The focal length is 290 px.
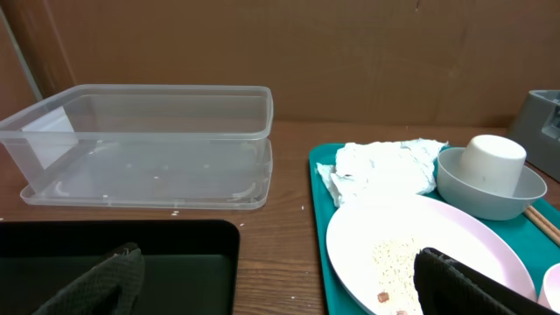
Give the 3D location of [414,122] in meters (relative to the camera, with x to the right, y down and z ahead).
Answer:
(0.290, -0.079, 0.615)

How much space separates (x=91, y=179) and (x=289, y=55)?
1.286 ft

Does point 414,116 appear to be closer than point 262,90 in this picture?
No

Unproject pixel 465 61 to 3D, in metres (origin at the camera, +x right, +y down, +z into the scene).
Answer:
(0.359, -0.188, 0.546)

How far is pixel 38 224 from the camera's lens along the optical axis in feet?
0.89

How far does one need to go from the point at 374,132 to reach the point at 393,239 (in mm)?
305

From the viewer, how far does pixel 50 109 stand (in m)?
0.39

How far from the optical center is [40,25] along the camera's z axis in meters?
0.53

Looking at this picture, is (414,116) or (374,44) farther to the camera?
(414,116)

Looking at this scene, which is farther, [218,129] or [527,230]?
[218,129]

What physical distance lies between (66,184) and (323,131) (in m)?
0.43

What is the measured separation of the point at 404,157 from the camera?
15.83 inches

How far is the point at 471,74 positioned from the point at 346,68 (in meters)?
0.25

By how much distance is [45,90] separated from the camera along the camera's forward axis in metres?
0.60

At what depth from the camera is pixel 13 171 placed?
42.4 cm

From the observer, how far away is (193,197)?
368 mm

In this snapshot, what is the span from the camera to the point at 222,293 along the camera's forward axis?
25.9 centimetres

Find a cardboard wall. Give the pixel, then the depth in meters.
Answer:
(350, 44), 0.534 meters
